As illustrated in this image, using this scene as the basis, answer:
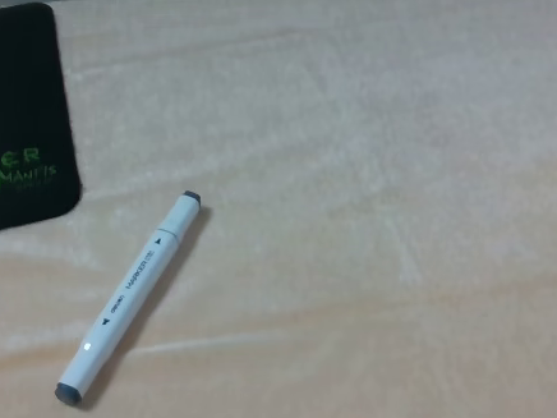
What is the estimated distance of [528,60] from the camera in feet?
1.873

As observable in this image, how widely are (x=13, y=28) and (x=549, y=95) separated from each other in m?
0.399

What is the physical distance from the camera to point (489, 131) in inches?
20.61

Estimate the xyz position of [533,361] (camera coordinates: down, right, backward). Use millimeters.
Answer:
(79, 131, -408)

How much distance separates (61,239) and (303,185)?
0.509 feet

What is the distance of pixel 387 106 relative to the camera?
1.778 ft

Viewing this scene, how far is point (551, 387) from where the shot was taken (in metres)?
0.398

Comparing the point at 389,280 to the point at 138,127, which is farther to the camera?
the point at 138,127

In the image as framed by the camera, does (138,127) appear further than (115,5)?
No

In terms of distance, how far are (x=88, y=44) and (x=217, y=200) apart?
19.5 centimetres

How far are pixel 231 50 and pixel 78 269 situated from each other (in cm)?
22.2

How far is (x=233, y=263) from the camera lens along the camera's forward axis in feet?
1.486

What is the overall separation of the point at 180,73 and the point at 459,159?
0.691 feet

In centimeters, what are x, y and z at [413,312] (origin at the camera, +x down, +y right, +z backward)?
(5.7, 7.4, -42.9)

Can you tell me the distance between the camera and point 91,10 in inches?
24.51

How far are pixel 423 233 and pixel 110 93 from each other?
24.7cm

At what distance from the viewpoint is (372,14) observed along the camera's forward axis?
0.612 m

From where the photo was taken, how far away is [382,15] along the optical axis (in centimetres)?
61.1

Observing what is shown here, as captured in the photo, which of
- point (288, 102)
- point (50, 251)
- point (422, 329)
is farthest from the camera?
point (288, 102)

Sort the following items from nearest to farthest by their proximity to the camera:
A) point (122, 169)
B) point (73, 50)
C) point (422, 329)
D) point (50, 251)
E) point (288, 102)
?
point (422, 329), point (50, 251), point (122, 169), point (288, 102), point (73, 50)

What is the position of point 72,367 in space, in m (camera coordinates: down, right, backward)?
(0.082, -0.107, -0.392)

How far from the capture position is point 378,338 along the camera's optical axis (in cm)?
41.8

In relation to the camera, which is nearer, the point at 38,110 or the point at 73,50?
the point at 38,110
